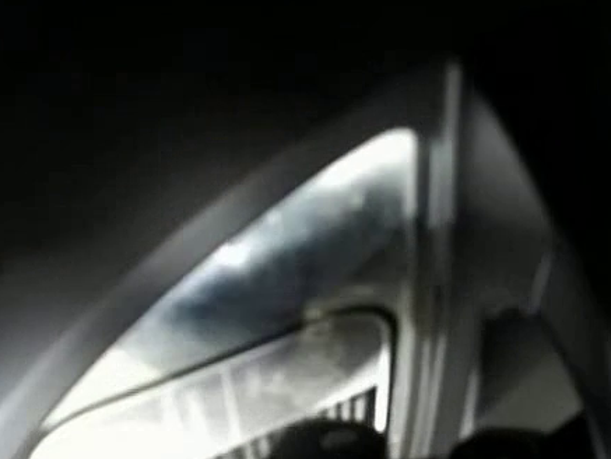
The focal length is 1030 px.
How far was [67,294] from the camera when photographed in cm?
11.8

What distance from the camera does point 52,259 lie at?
0.118 meters

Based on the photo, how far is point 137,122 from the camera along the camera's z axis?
0.116 m

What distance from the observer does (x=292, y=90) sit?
0.379 feet

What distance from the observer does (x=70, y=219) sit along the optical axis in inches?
4.61

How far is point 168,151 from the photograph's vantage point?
11.6cm

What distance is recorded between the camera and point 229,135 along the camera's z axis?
0.378 feet

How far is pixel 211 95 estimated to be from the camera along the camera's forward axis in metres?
0.116
